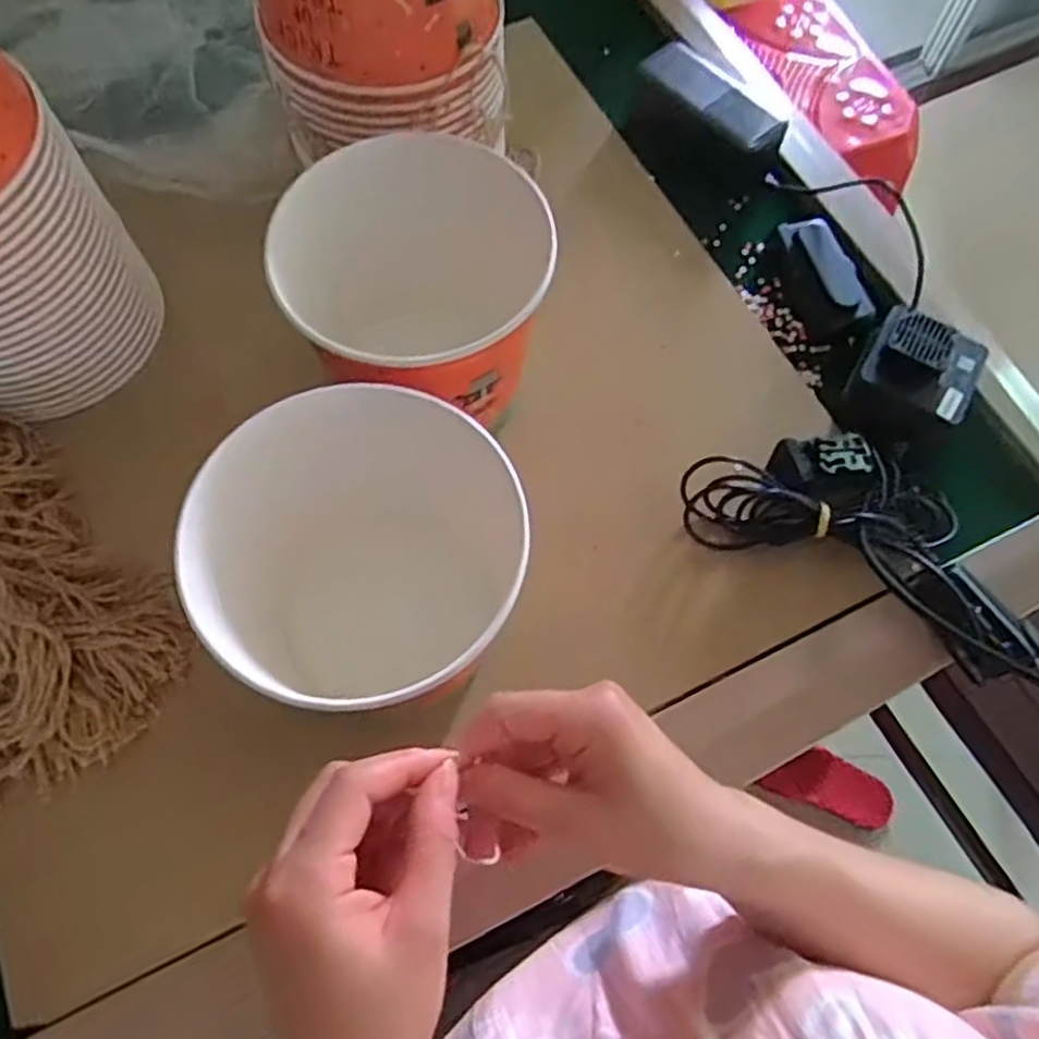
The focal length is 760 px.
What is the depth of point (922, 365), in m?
0.50
